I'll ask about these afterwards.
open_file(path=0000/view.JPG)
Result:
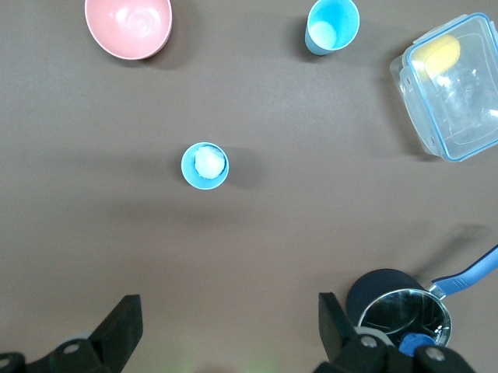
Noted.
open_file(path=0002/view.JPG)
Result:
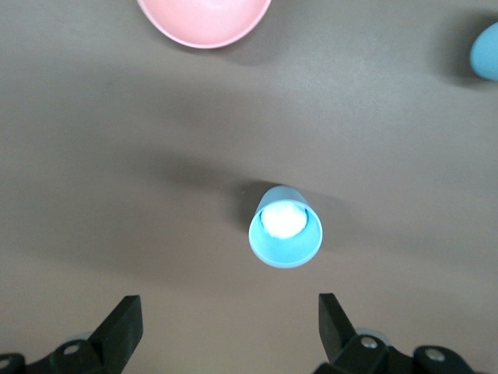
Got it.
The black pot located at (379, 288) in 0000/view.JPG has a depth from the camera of 0.548 meters.
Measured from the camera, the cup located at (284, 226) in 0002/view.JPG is 0.372 meters away.
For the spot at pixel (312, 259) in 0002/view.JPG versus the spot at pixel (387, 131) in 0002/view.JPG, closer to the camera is the spot at pixel (387, 131) in 0002/view.JPG.
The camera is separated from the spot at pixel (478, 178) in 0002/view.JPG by 0.364 meters.
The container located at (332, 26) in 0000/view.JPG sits 0.507 meters from the camera.
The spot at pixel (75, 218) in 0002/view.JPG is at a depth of 0.418 meters.
